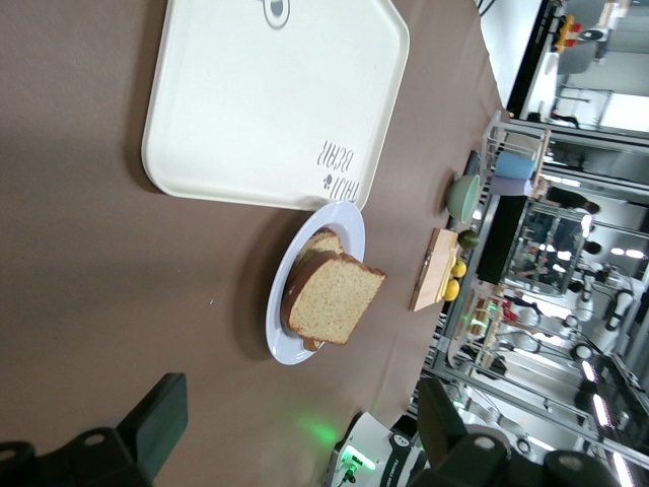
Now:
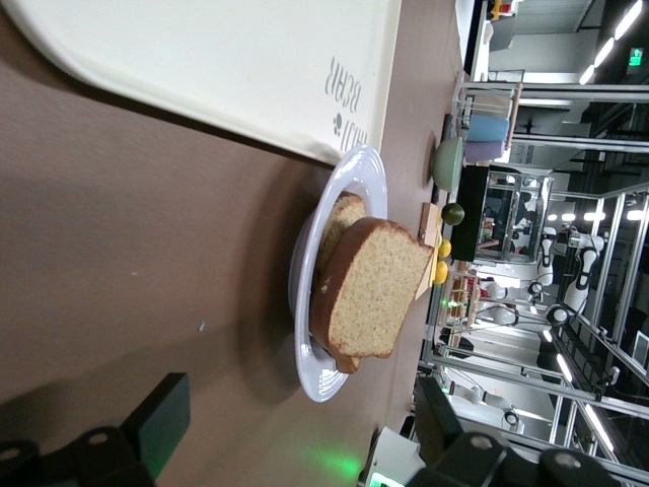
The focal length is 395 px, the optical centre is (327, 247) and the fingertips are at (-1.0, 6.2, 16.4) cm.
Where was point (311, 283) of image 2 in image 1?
[284, 287]
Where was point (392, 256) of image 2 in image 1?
[344, 277]
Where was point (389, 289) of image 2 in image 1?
[342, 299]
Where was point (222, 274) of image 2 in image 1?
[228, 274]
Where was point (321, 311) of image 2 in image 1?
[286, 306]
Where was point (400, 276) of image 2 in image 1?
[351, 291]
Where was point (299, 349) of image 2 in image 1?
[269, 327]
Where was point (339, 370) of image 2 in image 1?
[305, 348]
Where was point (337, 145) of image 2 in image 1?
[326, 195]
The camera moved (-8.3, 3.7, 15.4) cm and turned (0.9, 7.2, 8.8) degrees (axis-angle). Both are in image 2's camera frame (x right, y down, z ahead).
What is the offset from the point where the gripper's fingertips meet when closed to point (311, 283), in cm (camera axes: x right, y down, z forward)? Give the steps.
In image 1: (284, 287)
Lens distortion: small
Without the rotation = (284, 287) rotated by (-0.9, -7.2, -8.8) degrees = (240, 304)
Shift in x = 240 - 311 = -71 px
Pixels from centre = 240 - 327 = -87 px
Depth = (focal length * move right - pixels from centre * move ahead) / shift = (395 * (-8.3) - (-87) * 15.4) / (-71) = (-3278.5 - (-1339.8)) / (-71) = -1938.7 / (-71) = 27.3 cm
Right of the camera = (x - centre x) * depth / focal length = (311 - 327) * 27.3 / 395 = -1.1 cm
Down from the camera = (y - centre y) * depth / focal length = (283 - 247) * 27.3 / 395 = 2.5 cm
Offset = (right, down, depth) - fingertips = (-1.1, 2.5, 27.3) - (-1.0, 6.2, 16.4) = (-0.1, -3.7, 10.9) cm
If I closed now, would that point be between the fingertips? no
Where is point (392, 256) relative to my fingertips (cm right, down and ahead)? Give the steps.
In image 1: (344, 277)
Lens distortion: small
Without the rotation = (344, 277) rotated by (-0.9, -7.2, -8.8) degrees = (299, 284)
Shift in x = 299 - 392 = -93 px
Pixels from centre = 299 - 327 = -28 px
Depth = (focal length * move right - pixels from centre * move ahead) / shift = (395 * (-8.3) - (-28) * 15.4) / (-93) = (-3278.5 - (-431.2)) / (-93) = -2847.3 / (-93) = 30.6 cm
Right of the camera = (x - centre x) * depth / focal length = (392 - 327) * 30.6 / 395 = 5.0 cm
Down from the camera = (y - centre y) * depth / focal length = (256 - 247) * 30.6 / 395 = 0.7 cm
Offset = (right, down, depth) - fingertips = (5.0, 0.7, 30.6) - (-1.0, 6.2, 16.4) = (6.0, -5.5, 14.2) cm
If I closed now, would that point be between the fingertips? no
